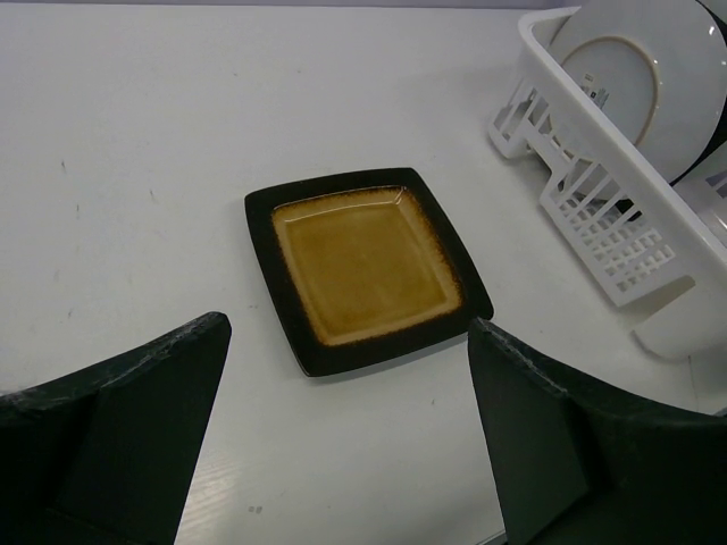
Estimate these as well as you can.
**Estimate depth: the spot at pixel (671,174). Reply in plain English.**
About 43.5 centimetres.

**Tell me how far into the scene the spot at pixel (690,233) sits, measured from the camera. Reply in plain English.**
I'd say 35.6 centimetres.

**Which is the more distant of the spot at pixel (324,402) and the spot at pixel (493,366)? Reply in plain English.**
The spot at pixel (324,402) is the more distant one.

